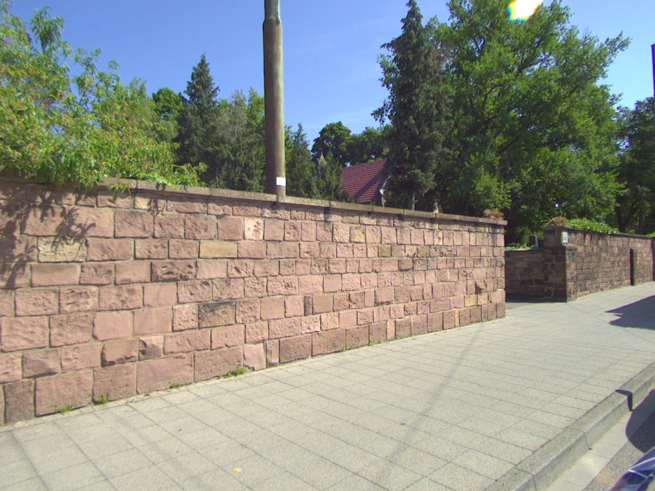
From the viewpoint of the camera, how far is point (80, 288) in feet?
12.0

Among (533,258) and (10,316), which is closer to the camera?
(10,316)

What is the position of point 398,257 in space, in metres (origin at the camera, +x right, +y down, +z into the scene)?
(1.06, 0.17, 7.03)

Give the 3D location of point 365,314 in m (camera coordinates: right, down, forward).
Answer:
(0.51, 0.94, 6.42)

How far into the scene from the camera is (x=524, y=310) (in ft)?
36.7

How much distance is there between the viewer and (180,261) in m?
4.36

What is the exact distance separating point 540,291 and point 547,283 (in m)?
0.31

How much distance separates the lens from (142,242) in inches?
161

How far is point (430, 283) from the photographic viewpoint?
770 cm

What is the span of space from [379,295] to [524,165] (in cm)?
2845

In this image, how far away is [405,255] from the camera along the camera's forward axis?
23.6ft

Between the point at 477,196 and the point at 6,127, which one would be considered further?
the point at 477,196

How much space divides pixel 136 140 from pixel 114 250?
2.16 metres

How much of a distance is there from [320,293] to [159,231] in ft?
7.69

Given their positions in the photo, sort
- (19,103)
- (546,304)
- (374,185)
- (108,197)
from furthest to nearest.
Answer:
1. (374,185)
2. (546,304)
3. (108,197)
4. (19,103)

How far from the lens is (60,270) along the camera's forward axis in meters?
3.55

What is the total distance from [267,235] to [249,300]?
2.50ft

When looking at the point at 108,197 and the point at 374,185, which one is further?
the point at 374,185

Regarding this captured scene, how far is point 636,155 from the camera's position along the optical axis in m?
34.6

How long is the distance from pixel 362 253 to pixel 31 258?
4.18 m

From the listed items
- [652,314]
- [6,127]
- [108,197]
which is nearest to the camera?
[6,127]

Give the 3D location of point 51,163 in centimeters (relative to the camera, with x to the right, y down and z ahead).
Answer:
(-214, -61, 330)

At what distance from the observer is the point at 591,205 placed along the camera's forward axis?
28.7 m
